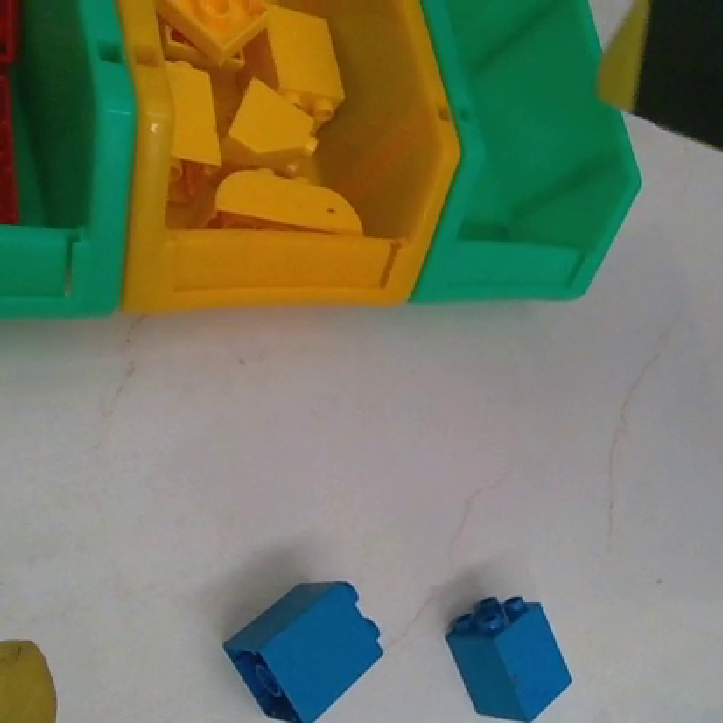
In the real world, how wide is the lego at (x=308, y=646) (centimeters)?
About 4.8 cm.

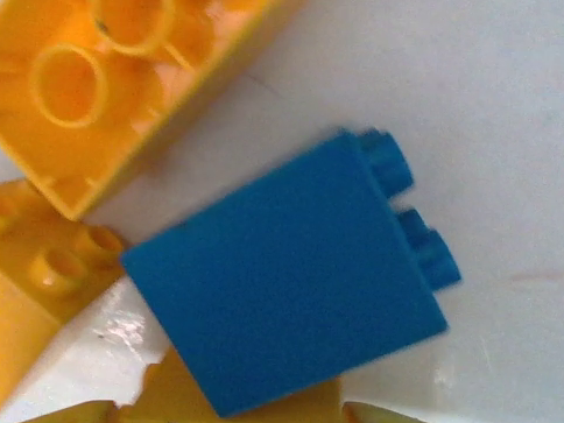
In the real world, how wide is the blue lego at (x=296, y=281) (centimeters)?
About 4.1 cm.

